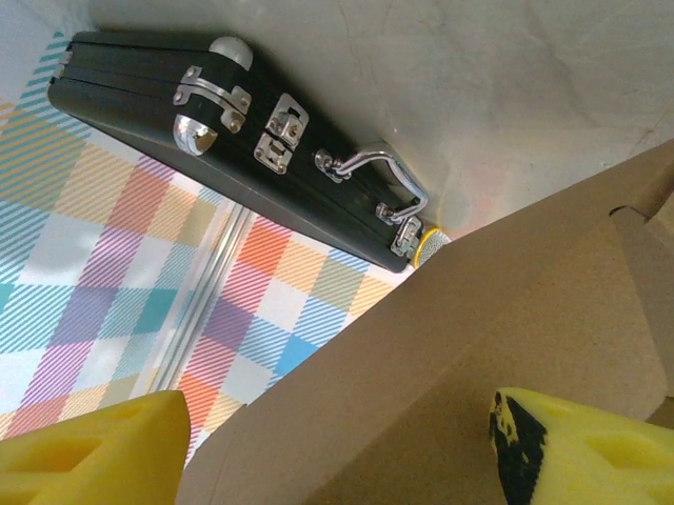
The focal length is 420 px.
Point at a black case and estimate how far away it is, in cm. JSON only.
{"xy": [191, 100], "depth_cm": 20.3}
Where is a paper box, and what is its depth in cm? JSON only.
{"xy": [530, 302], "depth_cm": 10.8}
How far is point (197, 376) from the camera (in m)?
0.872
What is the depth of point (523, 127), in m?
0.178
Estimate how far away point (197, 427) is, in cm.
86.1
